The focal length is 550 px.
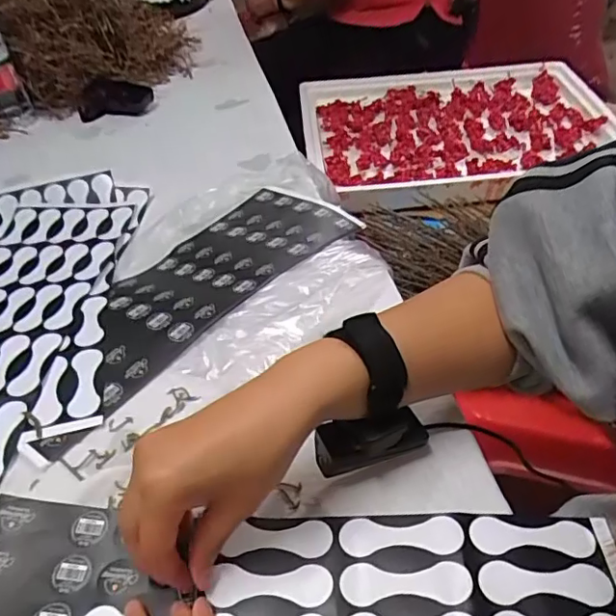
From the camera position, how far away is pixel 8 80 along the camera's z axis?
87.9 cm

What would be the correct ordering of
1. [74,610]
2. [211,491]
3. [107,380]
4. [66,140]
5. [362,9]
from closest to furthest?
[211,491] → [74,610] → [107,380] → [66,140] → [362,9]

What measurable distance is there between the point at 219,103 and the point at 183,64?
0.632ft

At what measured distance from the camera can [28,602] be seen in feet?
1.032

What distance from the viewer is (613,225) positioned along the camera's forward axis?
29.6 centimetres

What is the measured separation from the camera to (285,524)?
1.118 feet

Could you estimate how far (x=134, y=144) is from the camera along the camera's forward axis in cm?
88.1

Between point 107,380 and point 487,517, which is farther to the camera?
point 107,380

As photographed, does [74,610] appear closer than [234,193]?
Yes

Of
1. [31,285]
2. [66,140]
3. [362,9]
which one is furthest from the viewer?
[362,9]

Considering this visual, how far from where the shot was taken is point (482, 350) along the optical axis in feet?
1.141

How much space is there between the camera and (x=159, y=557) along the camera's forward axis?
28.3 centimetres

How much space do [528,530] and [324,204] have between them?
43.1 cm

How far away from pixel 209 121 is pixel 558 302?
2.349 feet

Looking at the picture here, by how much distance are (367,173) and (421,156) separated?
0.372 ft

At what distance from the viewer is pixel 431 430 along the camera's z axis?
38.6 centimetres

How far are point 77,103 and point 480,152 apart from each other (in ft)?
2.322

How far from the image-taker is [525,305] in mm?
334

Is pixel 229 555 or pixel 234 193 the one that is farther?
pixel 234 193

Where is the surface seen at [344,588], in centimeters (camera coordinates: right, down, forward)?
(2.1, 16.3, 30.6)

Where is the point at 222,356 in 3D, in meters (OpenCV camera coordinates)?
(-0.069, 0.040, 0.450)

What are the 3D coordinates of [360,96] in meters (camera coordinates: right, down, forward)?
(0.114, -0.452, 1.255)

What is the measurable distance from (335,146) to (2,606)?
974mm
